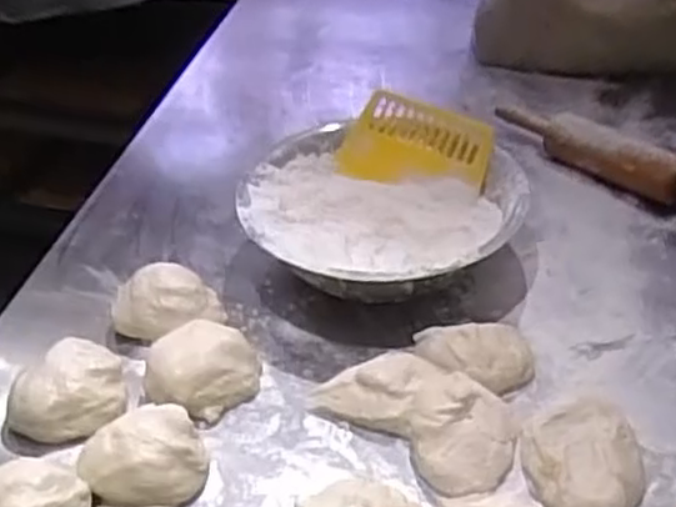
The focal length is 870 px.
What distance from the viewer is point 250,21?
138.6 cm

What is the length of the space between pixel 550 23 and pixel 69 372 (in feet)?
2.69

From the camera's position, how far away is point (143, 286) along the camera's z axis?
2.713 feet

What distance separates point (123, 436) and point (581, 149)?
614 mm

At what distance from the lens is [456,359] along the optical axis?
0.76 meters

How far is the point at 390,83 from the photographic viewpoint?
131.0 cm

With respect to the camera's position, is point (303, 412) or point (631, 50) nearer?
point (303, 412)

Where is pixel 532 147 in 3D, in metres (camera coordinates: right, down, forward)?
(0.242, -0.131, 1.081)

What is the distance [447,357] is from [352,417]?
0.10 m

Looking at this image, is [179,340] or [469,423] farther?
[179,340]

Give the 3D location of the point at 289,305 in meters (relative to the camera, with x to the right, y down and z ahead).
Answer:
(-0.049, 0.052, 0.872)

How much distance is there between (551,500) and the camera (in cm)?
65.6

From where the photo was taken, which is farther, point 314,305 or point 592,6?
point 592,6

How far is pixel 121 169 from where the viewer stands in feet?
3.52

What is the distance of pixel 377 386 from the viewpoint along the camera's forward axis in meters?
0.74

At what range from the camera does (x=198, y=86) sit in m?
1.20

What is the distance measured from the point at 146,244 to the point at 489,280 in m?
0.38

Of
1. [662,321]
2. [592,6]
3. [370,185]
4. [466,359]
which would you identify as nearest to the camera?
[466,359]

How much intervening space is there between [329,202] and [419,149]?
0.14 meters

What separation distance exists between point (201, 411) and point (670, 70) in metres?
0.83

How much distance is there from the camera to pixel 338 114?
3.948 ft

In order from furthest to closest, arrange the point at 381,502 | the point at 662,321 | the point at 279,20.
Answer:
the point at 279,20, the point at 662,321, the point at 381,502

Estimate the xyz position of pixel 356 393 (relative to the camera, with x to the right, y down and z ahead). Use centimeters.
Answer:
(1.6, 11.9, 74.0)
